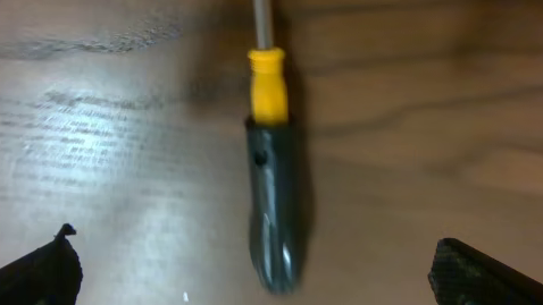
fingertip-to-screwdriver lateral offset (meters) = 0.009 to the right
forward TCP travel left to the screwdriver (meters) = 0.039
